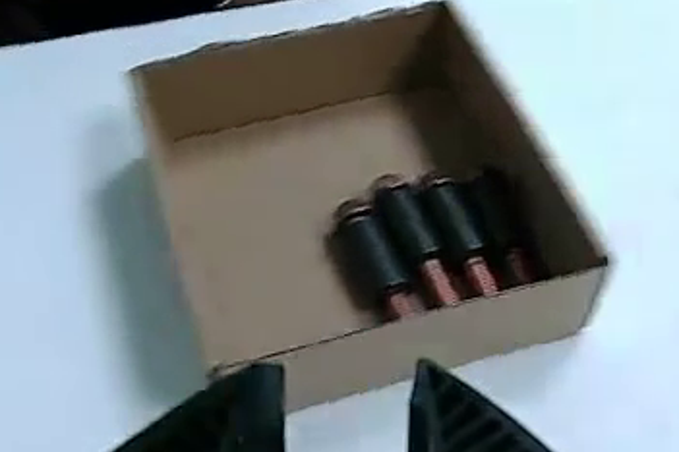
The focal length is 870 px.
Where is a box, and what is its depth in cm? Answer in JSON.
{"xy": [273, 184], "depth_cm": 39.8}
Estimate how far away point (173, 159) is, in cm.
40.8
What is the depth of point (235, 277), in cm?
37.0
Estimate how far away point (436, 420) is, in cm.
11.1
